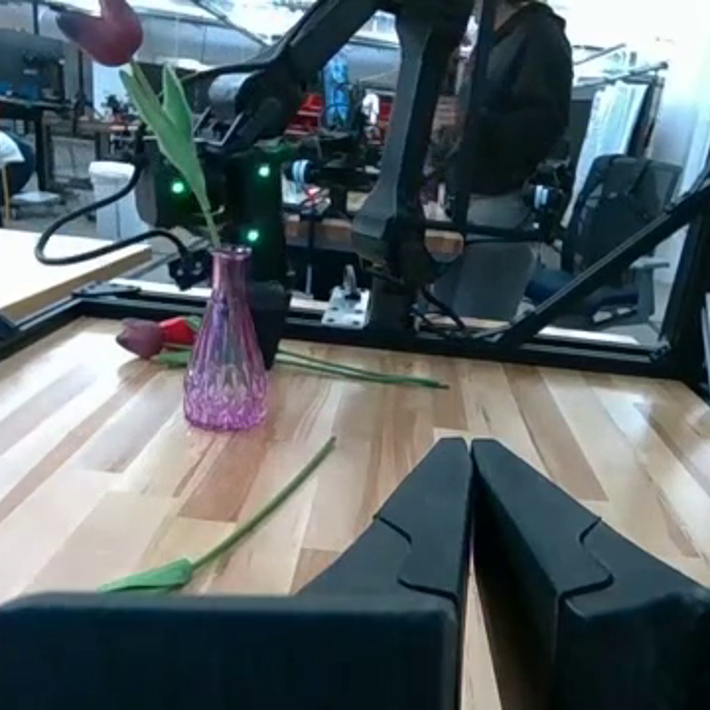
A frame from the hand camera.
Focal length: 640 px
- If the photo is rotated 90 degrees clockwise, which ends up farther left: the pink vase or the green leaf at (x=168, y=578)?
= the green leaf
- With pixel x growing to the right, is the gripper's x-coordinate smaller or larger than the pink vase's in the camera image?
= larger
- From the camera's view, is it false that the green leaf is to the right of the gripper?
= yes
- If you stood in front of the camera, facing it, which way, right or left, would you turn your head to look straight at the green leaf?
= right
- If a sensor reports each object's distance from the lens in meters, which reading would be higher, the pink vase or the green leaf?
= the pink vase
